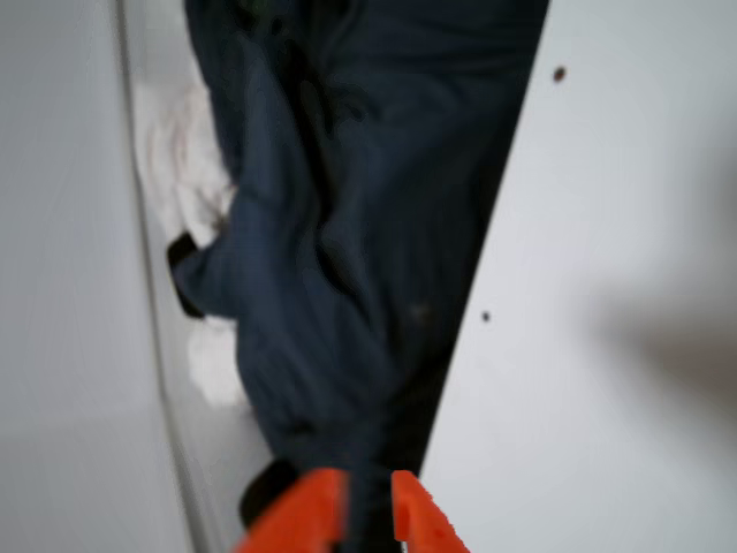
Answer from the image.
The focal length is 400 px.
**Depth to point 46,340, please.
a) 23.1 cm
b) 234.5 cm
c) 50.0 cm
d) 108.3 cm**
d

**What distance separates point 359,476 from the camera?
a) 74.7 cm
b) 172.9 cm
c) 113.6 cm**
a

**Which is nearer to the camera, would you say: point 579,141 or point 328,142?
a) point 579,141
b) point 328,142**
a

